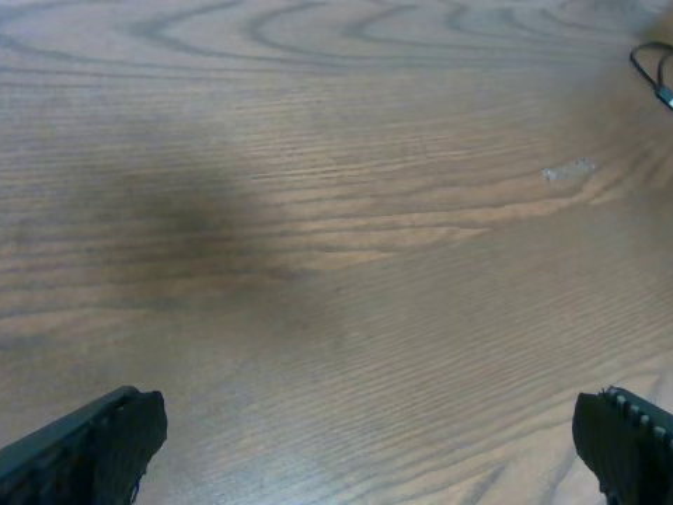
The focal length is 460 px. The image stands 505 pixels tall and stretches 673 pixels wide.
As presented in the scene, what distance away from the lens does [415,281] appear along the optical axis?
0.371m

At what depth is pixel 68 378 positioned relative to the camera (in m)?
0.283

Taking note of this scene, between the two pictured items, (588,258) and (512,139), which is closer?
(588,258)

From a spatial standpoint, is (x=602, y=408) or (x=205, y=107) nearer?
(x=602, y=408)

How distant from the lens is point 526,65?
1.743 feet

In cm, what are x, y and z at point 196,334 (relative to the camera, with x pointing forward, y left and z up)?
(31.1, 9.2, -5.5)

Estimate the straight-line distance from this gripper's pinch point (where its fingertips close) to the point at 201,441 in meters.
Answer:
0.227

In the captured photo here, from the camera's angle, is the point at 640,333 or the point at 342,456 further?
the point at 640,333

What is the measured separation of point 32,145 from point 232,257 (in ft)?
0.519

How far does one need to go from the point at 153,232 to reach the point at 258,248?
2.89 inches

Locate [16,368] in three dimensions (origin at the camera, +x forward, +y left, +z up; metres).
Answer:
(0.279, 0.186, -0.067)

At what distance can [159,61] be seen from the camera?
39.2cm

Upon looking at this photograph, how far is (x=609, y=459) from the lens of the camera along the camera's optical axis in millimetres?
80

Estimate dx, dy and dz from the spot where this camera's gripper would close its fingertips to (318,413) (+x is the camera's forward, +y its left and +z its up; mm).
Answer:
(216, 18, -75)

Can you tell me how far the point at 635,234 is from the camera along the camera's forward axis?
18.29 inches

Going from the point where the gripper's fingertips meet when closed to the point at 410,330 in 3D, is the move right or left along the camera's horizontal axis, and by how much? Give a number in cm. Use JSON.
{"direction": "right", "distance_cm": 5.1}

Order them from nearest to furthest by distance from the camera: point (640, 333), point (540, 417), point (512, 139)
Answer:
point (540, 417) < point (640, 333) < point (512, 139)

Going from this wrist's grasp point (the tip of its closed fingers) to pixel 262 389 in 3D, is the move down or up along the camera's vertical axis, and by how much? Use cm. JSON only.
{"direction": "down", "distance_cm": 5.7}

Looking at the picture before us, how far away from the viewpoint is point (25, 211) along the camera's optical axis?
12.44 inches

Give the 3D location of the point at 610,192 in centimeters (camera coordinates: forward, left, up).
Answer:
(48.1, -30.5, 6.6)

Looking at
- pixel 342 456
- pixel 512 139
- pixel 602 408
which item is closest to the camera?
pixel 602 408

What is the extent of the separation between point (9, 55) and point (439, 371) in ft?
1.319

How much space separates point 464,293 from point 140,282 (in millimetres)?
247

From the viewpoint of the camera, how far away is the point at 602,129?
1.716 ft

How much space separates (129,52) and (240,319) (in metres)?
0.244

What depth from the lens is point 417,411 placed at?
0.328m

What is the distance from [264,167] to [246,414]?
0.190m
